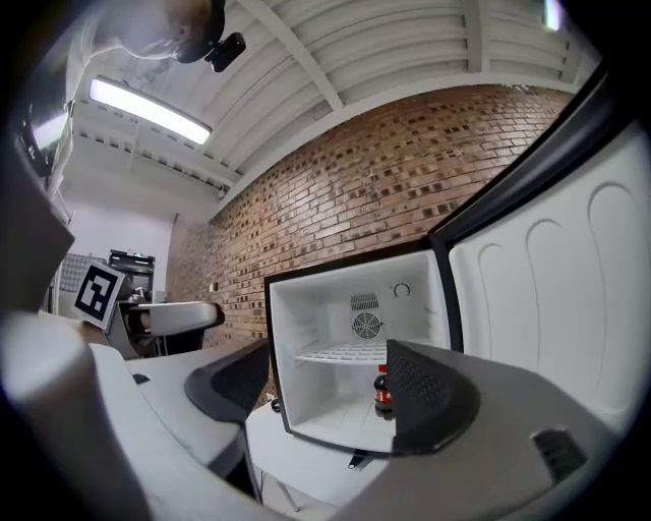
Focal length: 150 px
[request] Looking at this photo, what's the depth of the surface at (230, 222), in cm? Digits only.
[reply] 158.1
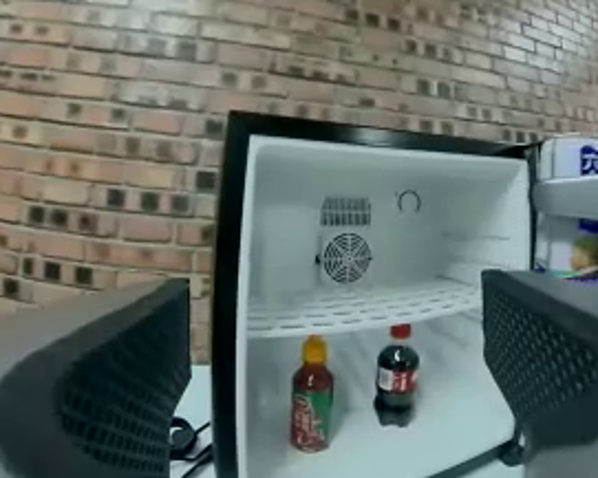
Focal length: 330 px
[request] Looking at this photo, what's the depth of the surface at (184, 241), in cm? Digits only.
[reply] 78.0
